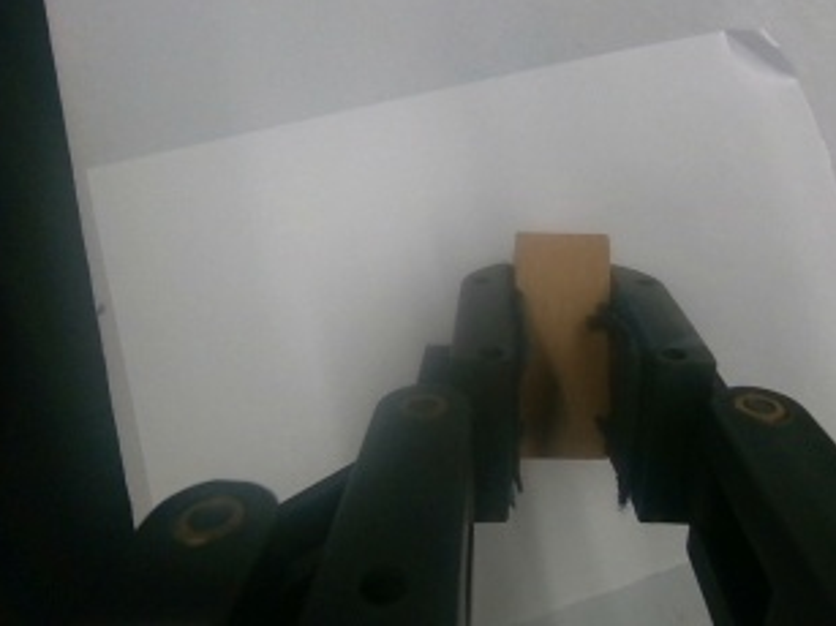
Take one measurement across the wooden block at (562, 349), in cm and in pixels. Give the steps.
Physical size: about 3.4 cm
Edge pixels: (562, 235), (562, 455)
Size in pixels = 455 - 235 = 220 px
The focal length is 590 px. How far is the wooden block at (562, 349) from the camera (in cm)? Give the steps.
Depth = focal length * physical size / size in pixels = 590 * 3.4 / 220 = 9.1 cm
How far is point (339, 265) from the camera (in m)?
0.12
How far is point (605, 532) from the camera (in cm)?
11.3
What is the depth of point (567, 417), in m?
0.09
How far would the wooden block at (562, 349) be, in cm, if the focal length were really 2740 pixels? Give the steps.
Depth = focal length * physical size / size in pixels = 2740 * 3.4 / 220 = 42.3 cm
